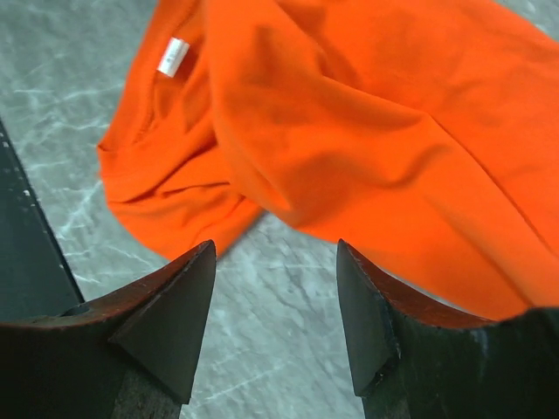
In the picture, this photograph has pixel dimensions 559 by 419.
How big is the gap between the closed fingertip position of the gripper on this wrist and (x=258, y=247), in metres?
0.105

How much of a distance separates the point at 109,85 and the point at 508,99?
28.7cm

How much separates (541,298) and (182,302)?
0.191 meters

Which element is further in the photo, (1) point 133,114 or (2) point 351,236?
(1) point 133,114

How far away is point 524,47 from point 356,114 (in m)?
0.100

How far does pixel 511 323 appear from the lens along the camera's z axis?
1.47 inches

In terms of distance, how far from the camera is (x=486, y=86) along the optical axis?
186 mm

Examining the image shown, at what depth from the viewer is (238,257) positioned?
25.9cm

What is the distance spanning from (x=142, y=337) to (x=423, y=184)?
0.166 metres

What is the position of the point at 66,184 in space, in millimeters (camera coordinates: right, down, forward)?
(-200, -21, 310)

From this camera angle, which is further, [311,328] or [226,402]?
[226,402]

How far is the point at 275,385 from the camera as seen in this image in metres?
0.261

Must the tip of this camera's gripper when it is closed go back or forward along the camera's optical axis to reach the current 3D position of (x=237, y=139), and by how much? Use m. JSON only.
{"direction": "forward", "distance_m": 0.026}

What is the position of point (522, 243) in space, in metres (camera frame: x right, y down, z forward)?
(0.126, 0.019, 0.181)

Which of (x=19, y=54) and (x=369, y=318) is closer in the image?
(x=369, y=318)

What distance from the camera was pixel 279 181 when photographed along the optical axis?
0.592 ft

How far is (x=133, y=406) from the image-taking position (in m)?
0.076

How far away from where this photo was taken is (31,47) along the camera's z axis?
0.306m

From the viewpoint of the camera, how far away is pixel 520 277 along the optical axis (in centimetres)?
18.8

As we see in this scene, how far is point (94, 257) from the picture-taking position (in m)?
0.308

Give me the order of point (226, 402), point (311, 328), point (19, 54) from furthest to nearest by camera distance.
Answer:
point (19, 54) → point (226, 402) → point (311, 328)

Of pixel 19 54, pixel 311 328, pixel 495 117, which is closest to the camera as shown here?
pixel 495 117

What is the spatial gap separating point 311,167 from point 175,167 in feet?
0.363

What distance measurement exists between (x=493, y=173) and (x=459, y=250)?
0.047m

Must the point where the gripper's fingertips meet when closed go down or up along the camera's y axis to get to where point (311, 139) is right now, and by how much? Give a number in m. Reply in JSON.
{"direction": "up", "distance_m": 0.054}

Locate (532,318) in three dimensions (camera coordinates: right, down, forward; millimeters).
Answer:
(25, 11, 34)

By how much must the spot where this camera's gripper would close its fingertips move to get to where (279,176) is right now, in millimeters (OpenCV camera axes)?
(2, -35, 30)
